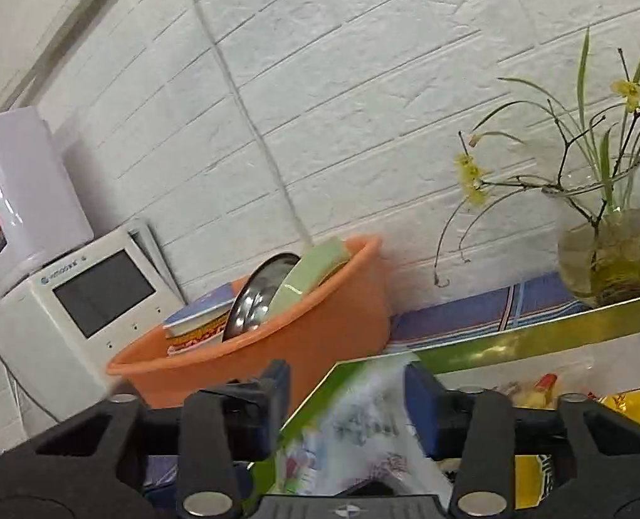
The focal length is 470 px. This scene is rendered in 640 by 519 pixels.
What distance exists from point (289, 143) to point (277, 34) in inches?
5.47

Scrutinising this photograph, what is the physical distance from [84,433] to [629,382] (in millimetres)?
290

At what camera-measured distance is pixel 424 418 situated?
0.098 meters

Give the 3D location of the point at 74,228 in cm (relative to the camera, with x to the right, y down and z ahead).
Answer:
(-41.4, -5.2, 71.1)

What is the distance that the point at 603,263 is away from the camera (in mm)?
341

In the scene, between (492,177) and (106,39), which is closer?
(492,177)

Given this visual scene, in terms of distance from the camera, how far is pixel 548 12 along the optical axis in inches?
14.72

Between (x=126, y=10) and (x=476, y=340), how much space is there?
690 millimetres

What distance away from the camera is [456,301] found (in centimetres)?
54.2

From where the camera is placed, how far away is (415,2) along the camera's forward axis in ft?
1.423

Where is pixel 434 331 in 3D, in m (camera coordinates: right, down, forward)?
(0.123, 0.078, 0.490)

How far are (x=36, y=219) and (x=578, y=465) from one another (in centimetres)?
77.9

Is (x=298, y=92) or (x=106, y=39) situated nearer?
(x=298, y=92)

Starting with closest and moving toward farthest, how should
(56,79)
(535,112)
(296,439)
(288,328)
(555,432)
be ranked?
(555,432) → (296,439) → (288,328) → (535,112) → (56,79)

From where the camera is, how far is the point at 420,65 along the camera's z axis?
0.460 meters

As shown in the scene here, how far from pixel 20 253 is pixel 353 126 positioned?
54.7 cm

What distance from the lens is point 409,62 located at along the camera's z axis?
1.525ft

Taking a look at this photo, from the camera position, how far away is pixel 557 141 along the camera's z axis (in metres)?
0.415

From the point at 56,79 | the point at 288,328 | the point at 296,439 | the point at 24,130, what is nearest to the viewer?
the point at 296,439

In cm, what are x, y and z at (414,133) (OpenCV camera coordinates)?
(10.2, -14.0, 49.4)

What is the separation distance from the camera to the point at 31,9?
733mm

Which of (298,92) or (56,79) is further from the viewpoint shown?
(56,79)

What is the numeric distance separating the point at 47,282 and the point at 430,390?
2.213 ft
